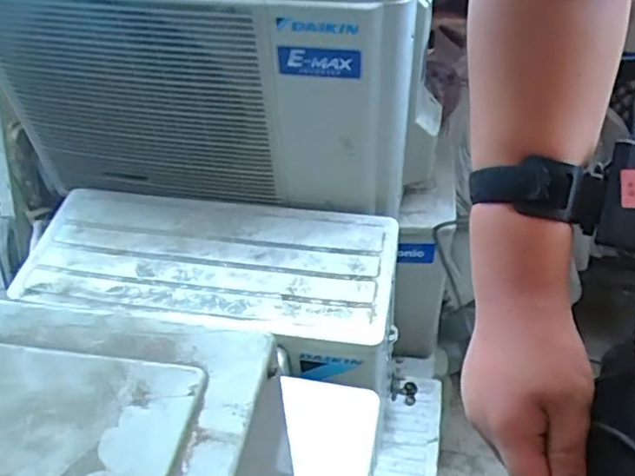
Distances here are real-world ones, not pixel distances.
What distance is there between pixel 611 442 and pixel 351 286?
681 millimetres

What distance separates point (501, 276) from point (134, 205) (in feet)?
3.04

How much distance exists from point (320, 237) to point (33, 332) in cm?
70.7

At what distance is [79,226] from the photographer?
1.13 m

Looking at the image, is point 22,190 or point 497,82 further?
point 22,190

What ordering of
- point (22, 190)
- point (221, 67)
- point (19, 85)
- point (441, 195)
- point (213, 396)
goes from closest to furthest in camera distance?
point (213, 396)
point (221, 67)
point (19, 85)
point (441, 195)
point (22, 190)

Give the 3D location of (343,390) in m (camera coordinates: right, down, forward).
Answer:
(0.042, 0.243, 0.958)

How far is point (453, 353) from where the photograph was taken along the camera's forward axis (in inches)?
76.13

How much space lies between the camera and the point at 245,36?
908mm

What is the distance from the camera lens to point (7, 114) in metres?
1.34

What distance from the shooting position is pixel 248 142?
42.24 inches

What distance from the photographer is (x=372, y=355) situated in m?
0.97

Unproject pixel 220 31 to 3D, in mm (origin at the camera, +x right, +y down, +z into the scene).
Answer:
(-145, -308, 899)

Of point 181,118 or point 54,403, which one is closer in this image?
point 54,403

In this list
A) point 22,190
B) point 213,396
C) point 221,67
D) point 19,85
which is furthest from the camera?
point 22,190

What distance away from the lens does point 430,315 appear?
4.847 feet

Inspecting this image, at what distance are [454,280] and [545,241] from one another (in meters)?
1.14

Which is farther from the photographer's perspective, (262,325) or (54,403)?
(262,325)

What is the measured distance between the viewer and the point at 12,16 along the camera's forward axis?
37.39 inches

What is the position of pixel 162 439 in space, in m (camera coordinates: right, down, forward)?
(-0.091, 0.118, 0.354)

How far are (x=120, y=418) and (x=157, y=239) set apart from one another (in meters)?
0.78

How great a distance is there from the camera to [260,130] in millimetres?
1051

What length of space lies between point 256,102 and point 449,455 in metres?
1.32
